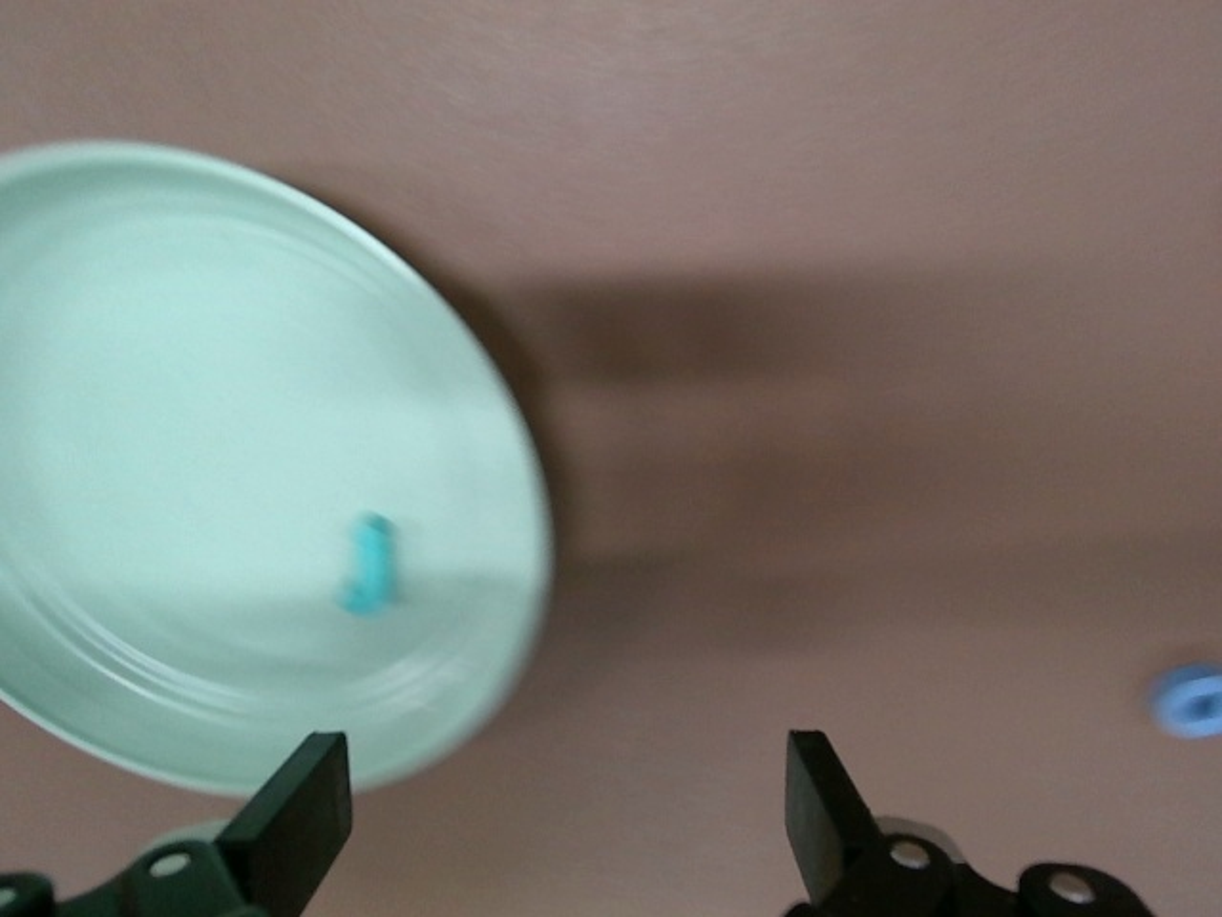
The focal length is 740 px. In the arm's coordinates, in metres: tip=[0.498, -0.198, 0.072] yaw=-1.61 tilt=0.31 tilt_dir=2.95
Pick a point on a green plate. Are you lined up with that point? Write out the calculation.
Green plate: at (174, 363)
Going straight down, the gripper lands at: (595, 566)
Gap right in the picture ≈ -0.120 m
Gap up in the picture ≈ 0.068 m
Picture right, in the arm's axes = (cos(yaw), sin(yaw)) = (cos(-1.61), sin(-1.61)) = (-0.039, -0.999)
Picture up, in the arm's axes = (-sin(yaw), cos(yaw)) = (0.999, -0.039)
Move = gap right × picture right + gap up × picture up = -0.120 × (-0.039, -0.999) + 0.068 × (0.999, -0.039) = (0.073, 0.117) m
New position = tip + move = (0.498, -0.198) + (0.073, 0.117) = (0.571, -0.081) m
Length of the move = √(0.073² + 0.117²) = 0.138 m
Lined up (within 0.02 m)? 0.138 ≥ 0.02, so no
